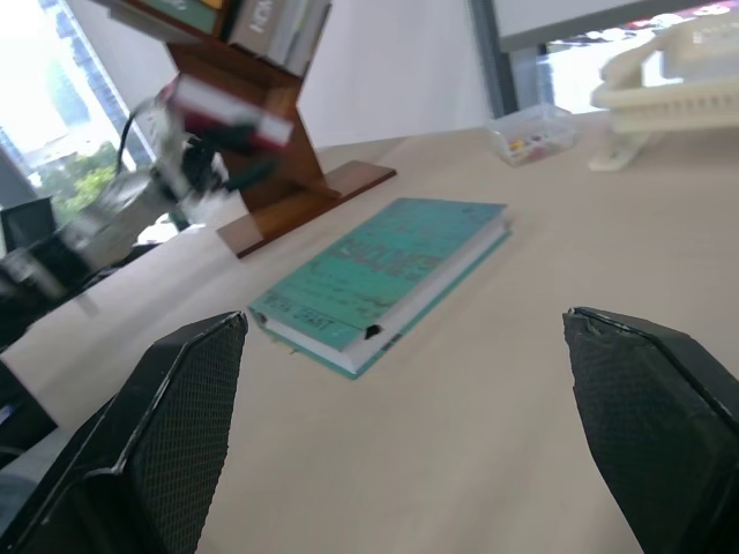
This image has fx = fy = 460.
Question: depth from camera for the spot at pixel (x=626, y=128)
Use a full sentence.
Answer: The depth of the spot at pixel (x=626, y=128) is 44.2 cm.

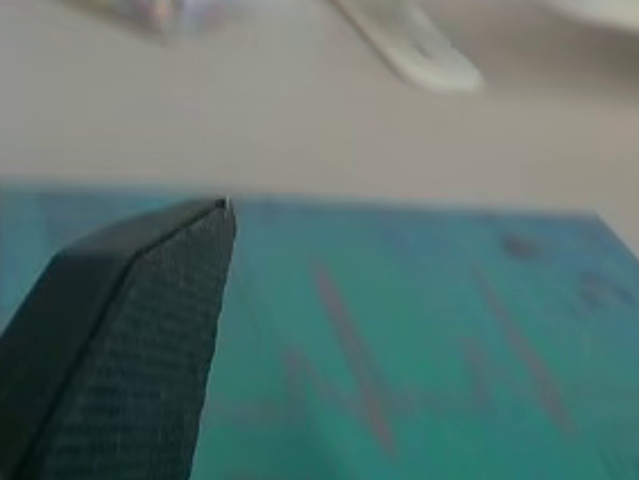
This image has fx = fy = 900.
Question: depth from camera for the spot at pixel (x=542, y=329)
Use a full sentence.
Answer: The depth of the spot at pixel (x=542, y=329) is 20.4 cm.

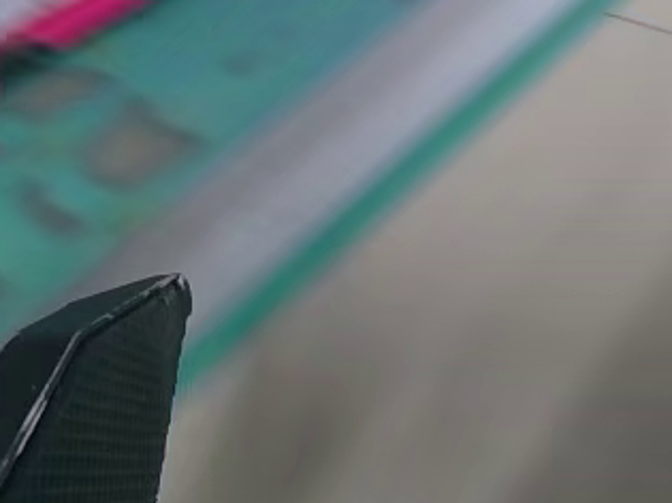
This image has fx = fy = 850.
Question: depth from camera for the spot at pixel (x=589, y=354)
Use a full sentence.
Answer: The depth of the spot at pixel (x=589, y=354) is 11.3 cm.

